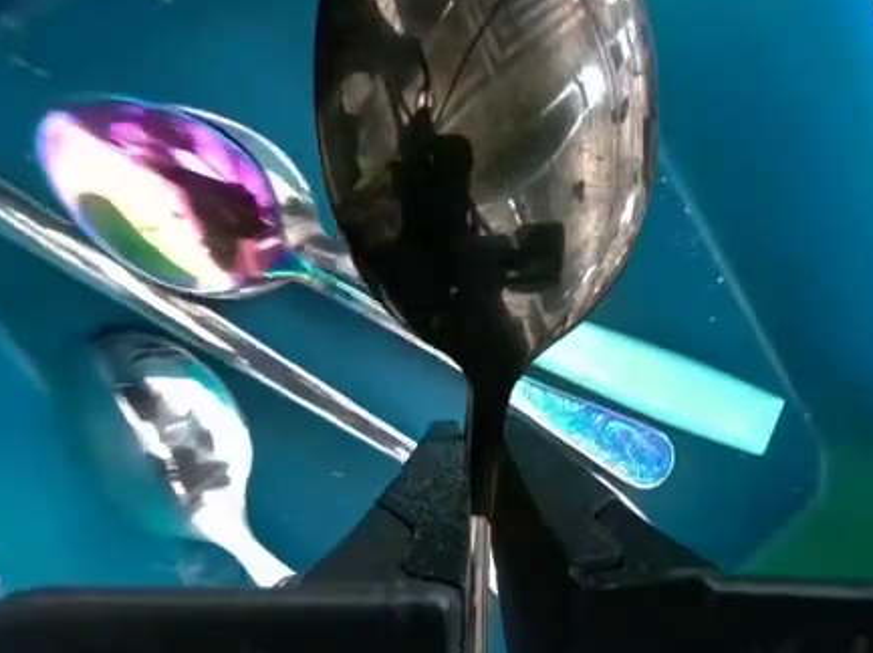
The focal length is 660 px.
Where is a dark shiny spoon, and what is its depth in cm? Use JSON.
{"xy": [484, 144], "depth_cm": 8.3}
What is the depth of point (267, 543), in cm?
16.5
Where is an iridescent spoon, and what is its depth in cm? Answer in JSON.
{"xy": [170, 192], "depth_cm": 13.2}
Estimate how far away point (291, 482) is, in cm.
16.5
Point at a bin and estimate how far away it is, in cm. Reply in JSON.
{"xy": [765, 202], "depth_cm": 17.4}
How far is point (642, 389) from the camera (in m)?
0.184
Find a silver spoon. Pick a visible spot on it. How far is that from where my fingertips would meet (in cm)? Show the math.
Where the fingertips would meet: pixel (467, 445), depth ≈ 11.0 cm
Silver spoon: pixel (170, 446), depth ≈ 15.1 cm
Forward = object depth - fingertip depth = 15.1 - 11.0 = 4.1 cm
Right of the fingertips ≈ -6.5 cm
Down from the fingertips ≈ 0.8 cm
Distance = √(forward² + right² + down²) = √(4.1² + (-6.5)² + 0.8²) = 7.7 cm
